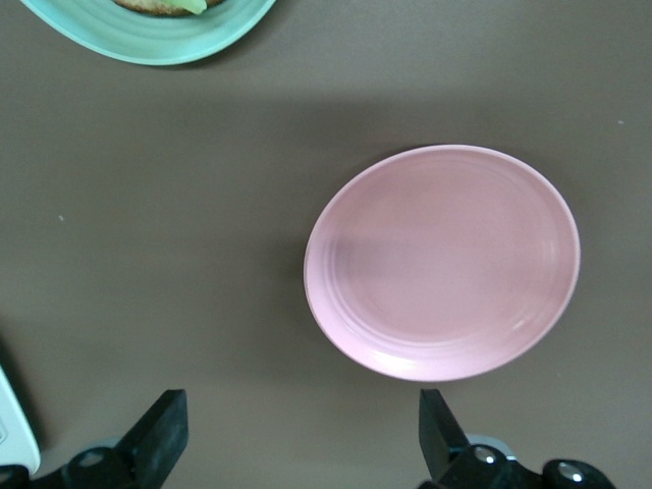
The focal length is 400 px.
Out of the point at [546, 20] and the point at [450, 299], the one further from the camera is the point at [450, 299].
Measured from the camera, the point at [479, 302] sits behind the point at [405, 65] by 0.070 metres.
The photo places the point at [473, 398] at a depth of 0.372 metres.
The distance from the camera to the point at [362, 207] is 0.287 metres.
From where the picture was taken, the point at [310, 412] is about 0.394 metres away.
